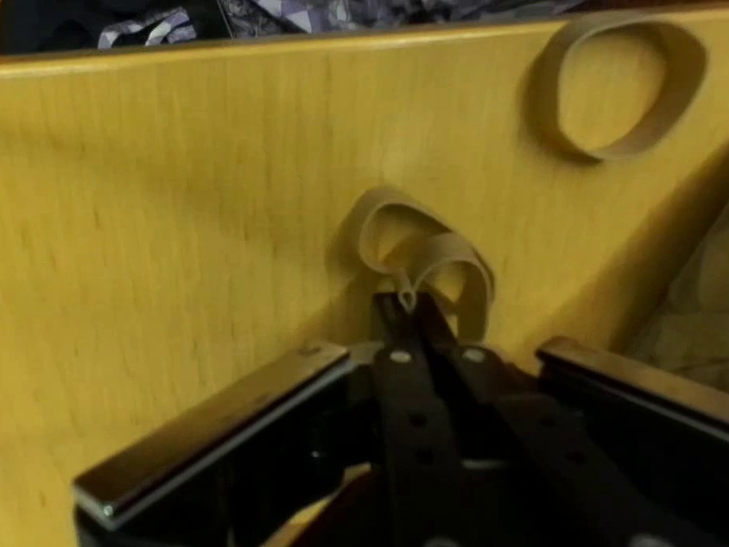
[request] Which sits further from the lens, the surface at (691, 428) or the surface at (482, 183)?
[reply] the surface at (482, 183)
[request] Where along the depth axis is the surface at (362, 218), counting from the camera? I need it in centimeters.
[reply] Its depth is about 16.7 cm.
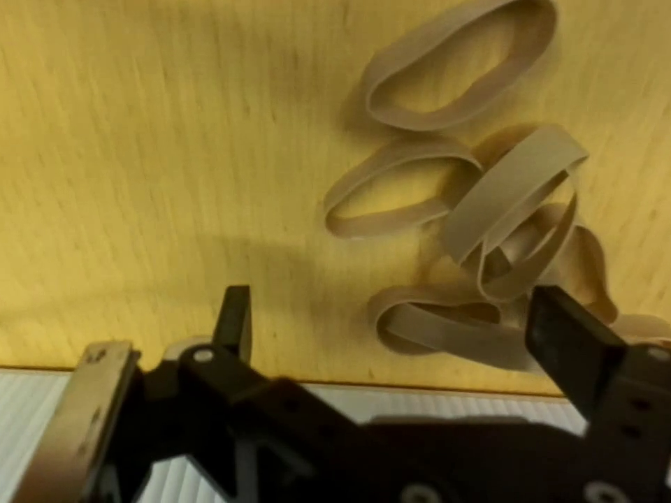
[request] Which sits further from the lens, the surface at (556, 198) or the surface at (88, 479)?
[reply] the surface at (556, 198)
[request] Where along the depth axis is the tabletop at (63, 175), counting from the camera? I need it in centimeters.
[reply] Its depth is about 17.2 cm.
